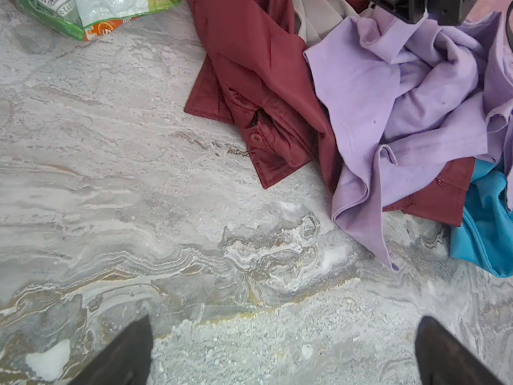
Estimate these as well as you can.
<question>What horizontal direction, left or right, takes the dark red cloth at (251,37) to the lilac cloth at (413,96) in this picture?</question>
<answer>right</answer>
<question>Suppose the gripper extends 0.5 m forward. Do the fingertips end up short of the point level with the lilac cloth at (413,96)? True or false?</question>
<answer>false</answer>
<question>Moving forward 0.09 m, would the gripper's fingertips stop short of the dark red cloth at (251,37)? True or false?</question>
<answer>true</answer>
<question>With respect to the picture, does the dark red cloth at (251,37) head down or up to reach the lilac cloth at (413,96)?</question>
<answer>down</answer>
